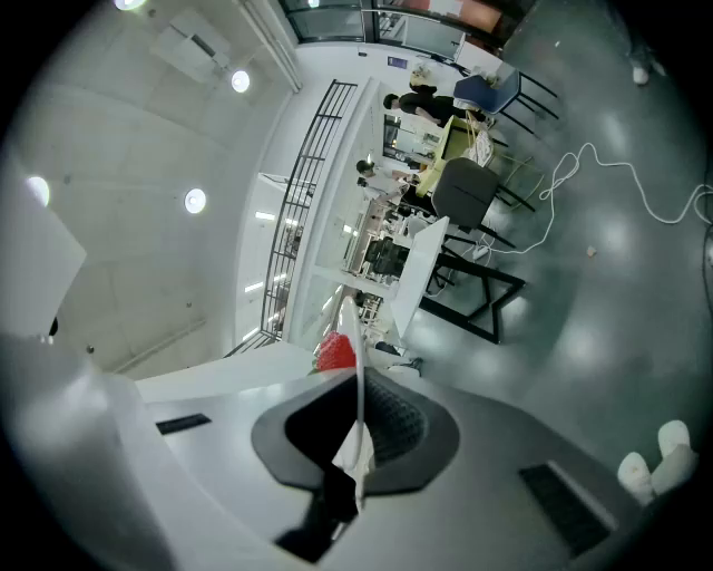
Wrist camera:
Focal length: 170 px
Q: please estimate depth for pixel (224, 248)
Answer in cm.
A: I'd say 400.0 centimeters.
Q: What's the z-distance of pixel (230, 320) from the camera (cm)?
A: Its depth is about 471.1 centimeters.
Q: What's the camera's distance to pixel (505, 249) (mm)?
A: Somewhere near 1193 millimeters.
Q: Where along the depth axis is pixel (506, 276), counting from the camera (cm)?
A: 91.6 centimeters from the camera.
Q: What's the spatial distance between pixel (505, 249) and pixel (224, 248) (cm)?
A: About 592.6 centimeters, straight-line.
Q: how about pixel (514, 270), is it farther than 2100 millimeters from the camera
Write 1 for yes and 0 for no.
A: 0
